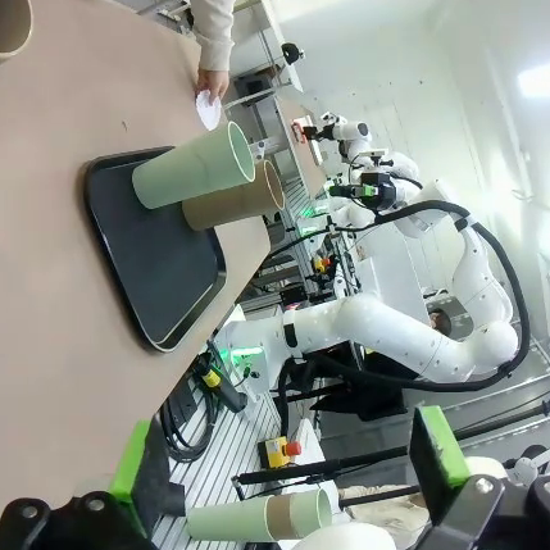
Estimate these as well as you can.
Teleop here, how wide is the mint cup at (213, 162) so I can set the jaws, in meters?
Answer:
0.073 meters.
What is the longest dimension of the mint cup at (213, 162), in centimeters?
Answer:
16.9 centimeters.
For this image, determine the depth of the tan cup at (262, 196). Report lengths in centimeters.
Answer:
71.7 centimeters.
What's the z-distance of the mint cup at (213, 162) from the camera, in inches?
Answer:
23.0 inches.
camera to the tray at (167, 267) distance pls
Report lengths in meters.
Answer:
0.663 meters.
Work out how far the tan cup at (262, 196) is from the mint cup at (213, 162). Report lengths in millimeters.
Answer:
149 millimeters.
